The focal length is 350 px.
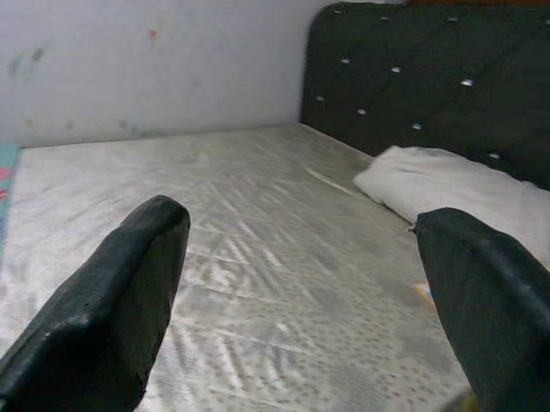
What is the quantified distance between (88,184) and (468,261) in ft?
3.716

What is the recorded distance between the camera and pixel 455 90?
3.666ft

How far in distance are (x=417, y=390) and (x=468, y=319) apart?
0.549 metres

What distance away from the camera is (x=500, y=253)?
0.240 ft

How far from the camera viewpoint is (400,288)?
0.733 metres

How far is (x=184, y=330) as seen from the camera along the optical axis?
23.50 inches

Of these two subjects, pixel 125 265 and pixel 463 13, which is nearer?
pixel 125 265

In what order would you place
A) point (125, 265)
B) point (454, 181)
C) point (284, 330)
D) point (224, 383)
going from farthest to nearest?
1. point (454, 181)
2. point (284, 330)
3. point (224, 383)
4. point (125, 265)

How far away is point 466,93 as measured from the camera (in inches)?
42.97

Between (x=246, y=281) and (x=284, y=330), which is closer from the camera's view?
(x=284, y=330)

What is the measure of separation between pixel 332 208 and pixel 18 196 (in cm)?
86.3

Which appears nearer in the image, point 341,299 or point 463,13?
point 341,299

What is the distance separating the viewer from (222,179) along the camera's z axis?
113.4cm

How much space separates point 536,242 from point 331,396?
21.72 inches

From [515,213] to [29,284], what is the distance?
40.08 inches

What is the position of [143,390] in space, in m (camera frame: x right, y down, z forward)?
(-0.028, 0.040, 0.075)

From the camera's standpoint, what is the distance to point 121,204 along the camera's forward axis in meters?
0.948

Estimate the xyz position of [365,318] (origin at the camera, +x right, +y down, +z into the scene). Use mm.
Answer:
(167, 215, 651)

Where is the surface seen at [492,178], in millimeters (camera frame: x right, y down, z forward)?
(556, -64, 896)

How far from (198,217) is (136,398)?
863 millimetres

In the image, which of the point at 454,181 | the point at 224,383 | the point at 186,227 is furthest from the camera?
the point at 454,181

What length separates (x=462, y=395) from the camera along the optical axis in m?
0.536

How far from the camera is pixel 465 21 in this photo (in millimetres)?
1059
